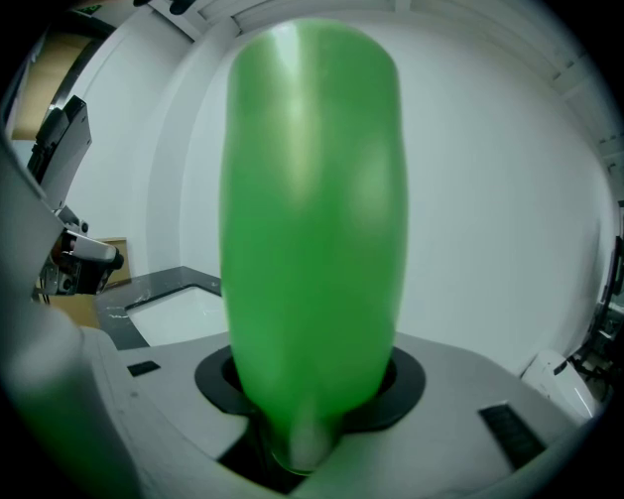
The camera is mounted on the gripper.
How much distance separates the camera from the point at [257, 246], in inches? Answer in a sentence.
The point at [257, 246] lies at roughly 1.6 inches from the camera.
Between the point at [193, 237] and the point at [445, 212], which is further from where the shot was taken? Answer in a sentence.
Of the point at [445, 212] and the point at [193, 237], the more distant from the viewpoint is the point at [193, 237].
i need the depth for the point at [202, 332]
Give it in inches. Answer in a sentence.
Measured from the camera, the point at [202, 332] is 12.6 inches away.
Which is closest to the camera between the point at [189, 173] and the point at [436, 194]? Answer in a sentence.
Checking the point at [189, 173] against the point at [436, 194], the one with less depth is the point at [436, 194].
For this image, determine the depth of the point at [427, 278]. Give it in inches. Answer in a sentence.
The camera sees the point at [427, 278] at a depth of 17.0 inches.
